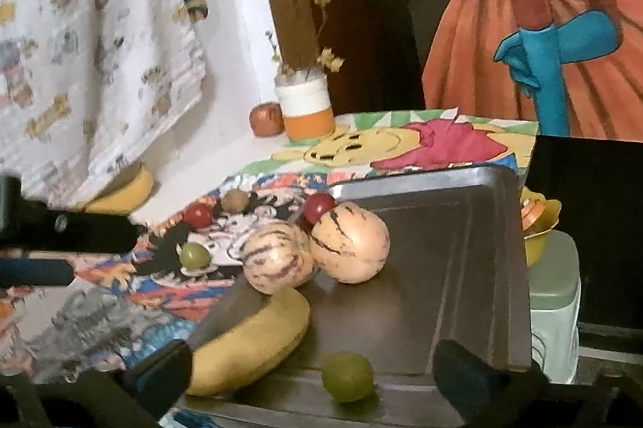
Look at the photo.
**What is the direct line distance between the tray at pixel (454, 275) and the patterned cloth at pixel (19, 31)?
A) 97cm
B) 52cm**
B

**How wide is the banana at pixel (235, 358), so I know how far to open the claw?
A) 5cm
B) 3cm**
B

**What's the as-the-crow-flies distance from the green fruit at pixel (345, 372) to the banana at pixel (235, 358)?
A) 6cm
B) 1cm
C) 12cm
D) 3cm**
A

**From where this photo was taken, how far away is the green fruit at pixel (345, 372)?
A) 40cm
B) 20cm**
B

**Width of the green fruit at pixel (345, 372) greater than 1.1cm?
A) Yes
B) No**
A

